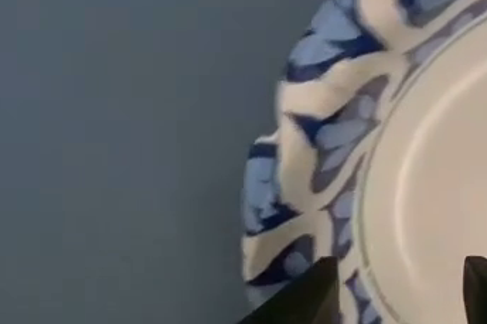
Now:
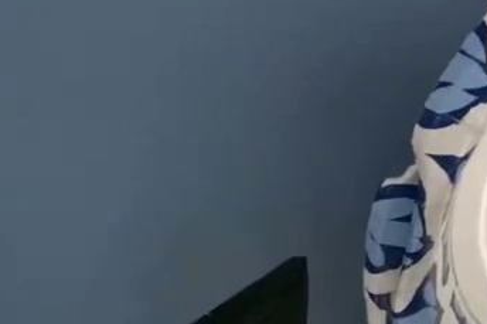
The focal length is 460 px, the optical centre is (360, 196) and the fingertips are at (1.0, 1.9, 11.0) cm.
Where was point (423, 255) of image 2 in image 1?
[281, 222]
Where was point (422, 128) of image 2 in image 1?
[283, 82]
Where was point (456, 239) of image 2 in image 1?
[368, 222]
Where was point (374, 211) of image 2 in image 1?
[248, 171]
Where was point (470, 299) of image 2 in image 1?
[385, 282]
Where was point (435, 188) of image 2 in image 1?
[292, 150]
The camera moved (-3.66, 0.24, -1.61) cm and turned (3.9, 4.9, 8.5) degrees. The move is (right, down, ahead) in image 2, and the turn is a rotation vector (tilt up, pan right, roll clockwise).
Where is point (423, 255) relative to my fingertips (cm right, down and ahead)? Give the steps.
Same point in image 1: (281, 222)
Lens distortion: small
With the camera's turn undone = (281, 222) rotated by (-3.9, -4.9, -8.5) degrees = (246, 269)
Shift in x = 246 - 423 = -177 px
Pixels from centre = 246 - 360 = -114 px
Depth = (focal length × move right - pixels from centre × move ahead) / shift = (460 × (-3.66) - (-114) × (-1.61)) / (-177) = (-1683.6 - 183.54) / (-177) = -1867.14 / (-177) = 10.5 cm
Right of the camera = (x - centre x) × depth / focal length = (423 - 360) × 10.5 / 460 = 1.4 cm
Down from the camera = (y - centre y) × depth / focal length = (255 - 196) × 10.5 / 460 = 1.3 cm
Offset = (right, down, depth) - fingertips = (1.4, 1.3, 10.5) - (1.0, 1.9, 11.0) = (0.4, -0.6, -0.5) cm
Is that point where the fingertips would close? yes
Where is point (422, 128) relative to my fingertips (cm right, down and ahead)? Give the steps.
Same point in image 1: (283, 82)
Lens distortion: small
With the camera's turn undone = (283, 82) rotated by (-3.9, -4.9, -8.5) degrees = (229, 128)
Shift in x = 229 - 422 = -193 px
Pixels from centre = 229 - 360 = -131 px
Depth = (focal length × move right - pixels from centre × move ahead) / shift = (460 × (-3.66) - (-131) × (-1.61)) / (-193) = (-1683.6 - 210.91) / (-193) = -1894.51 / (-193) = 9.8 cm
Right of the camera = (x - centre x) × depth / focal length = (422 - 360) × 9.8 / 460 = 1.3 cm
Down from the camera = (y - centre y) × depth / focal length = (128 - 196) × 9.8 / 460 = -1.4 cm
Offset = (right, down, depth) - fingertips = (1.3, -1.4, 9.8) - (1.0, 1.9, 11.0) = (0.3, -3.3, -1.2) cm
Is that point where the fingertips would close? no
